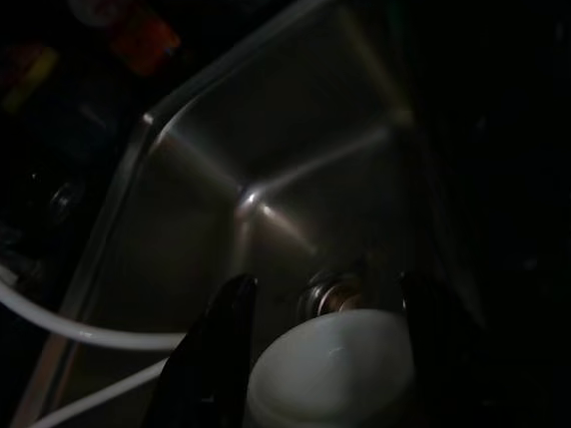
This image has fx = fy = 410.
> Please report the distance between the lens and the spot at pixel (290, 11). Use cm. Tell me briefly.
The distance between the lens and the spot at pixel (290, 11) is 43.5 centimetres.
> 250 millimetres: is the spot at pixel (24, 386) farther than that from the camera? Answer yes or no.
Yes.
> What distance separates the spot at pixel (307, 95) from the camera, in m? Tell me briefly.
The distance from the camera to the spot at pixel (307, 95) is 0.495 metres.
